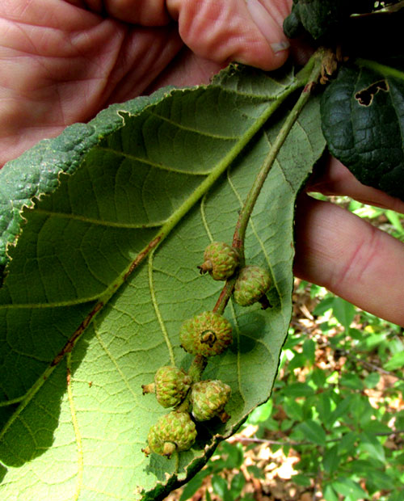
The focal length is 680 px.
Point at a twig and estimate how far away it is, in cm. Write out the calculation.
Location: (267, 166)
Edges: (213, 309), (320, 49)
Apparent span = sqrt((320 - 213)^2 + (309 - 49)^2) = 281 px
Physical span: about 7.5 cm
Depth = focal length * physical span / apparent span = 680 * 7.5 / 281 = 18.1 cm
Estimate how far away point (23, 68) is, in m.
0.21
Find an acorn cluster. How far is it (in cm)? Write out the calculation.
Location: (202, 347)
Edges: (163, 455), (239, 256)
Apparent span = sqrt((239 - 163)^2 + (455 - 256)^2) = 213 px
Physical span: about 5.0 cm
Depth = focal length * physical span / apparent span = 680 * 5.0 / 213 = 16.0 cm
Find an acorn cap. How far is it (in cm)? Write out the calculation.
Location: (206, 334)
Edges: (179, 338), (231, 330)
Apparent span = sqrt((231 - 179)^2 + (338 - 330)^2) = 53 px
Physical span: about 1.2 cm
Depth = focal length * physical span / apparent span = 680 * 1.2 / 53 = 15.4 cm
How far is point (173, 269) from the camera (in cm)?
18.4
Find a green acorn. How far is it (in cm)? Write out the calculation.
Location: (171, 434)
Edges: (143, 452), (192, 421)
Apparent span = sqrt((192 - 143)^2 + (452 - 421)^2) = 58 px
Physical span: about 1.3 cm
Depth = focal length * physical span / apparent span = 680 * 1.3 / 58 = 15.2 cm
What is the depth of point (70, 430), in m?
0.17
